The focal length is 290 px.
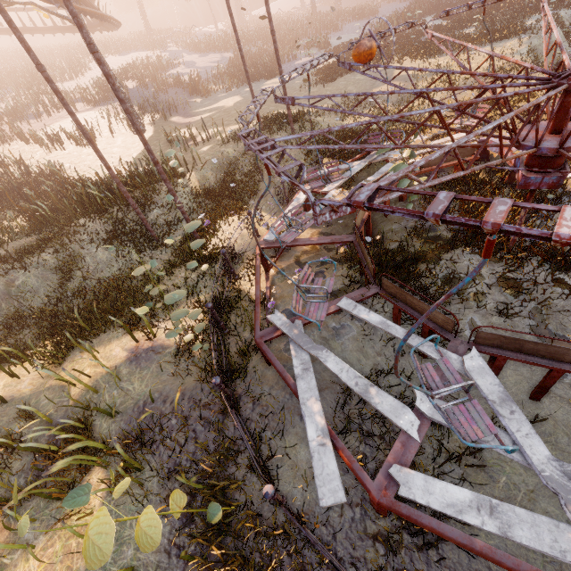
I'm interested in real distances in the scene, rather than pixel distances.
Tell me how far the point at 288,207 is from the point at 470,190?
5.23m

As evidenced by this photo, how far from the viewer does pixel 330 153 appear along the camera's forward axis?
10969 millimetres

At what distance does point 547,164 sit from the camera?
488cm

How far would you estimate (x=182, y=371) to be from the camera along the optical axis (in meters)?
6.93

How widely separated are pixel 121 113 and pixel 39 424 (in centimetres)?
2456

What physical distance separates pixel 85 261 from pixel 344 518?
36.0ft

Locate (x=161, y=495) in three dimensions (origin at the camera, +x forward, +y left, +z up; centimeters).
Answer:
(492, 213, -362)

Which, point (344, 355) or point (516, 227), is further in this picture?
point (344, 355)

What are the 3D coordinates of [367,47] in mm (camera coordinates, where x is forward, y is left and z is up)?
(6324, -1808, 5267)

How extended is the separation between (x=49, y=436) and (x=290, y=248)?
7.71m

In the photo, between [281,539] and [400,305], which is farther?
[400,305]

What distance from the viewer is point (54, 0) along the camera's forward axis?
15.0m

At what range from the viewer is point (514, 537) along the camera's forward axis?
117 inches

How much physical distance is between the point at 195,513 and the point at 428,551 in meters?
3.41

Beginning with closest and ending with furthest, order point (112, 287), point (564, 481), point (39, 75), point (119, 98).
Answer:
1. point (564, 481)
2. point (119, 98)
3. point (112, 287)
4. point (39, 75)

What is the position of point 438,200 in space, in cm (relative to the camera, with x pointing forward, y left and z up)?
(177, -95, 53)

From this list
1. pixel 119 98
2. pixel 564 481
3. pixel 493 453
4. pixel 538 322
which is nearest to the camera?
pixel 564 481

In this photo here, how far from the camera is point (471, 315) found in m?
6.09

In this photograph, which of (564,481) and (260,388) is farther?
(260,388)

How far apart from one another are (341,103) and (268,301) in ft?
47.6

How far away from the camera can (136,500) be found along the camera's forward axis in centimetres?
493

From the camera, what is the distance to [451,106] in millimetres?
4293

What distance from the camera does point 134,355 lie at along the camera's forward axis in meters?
7.30
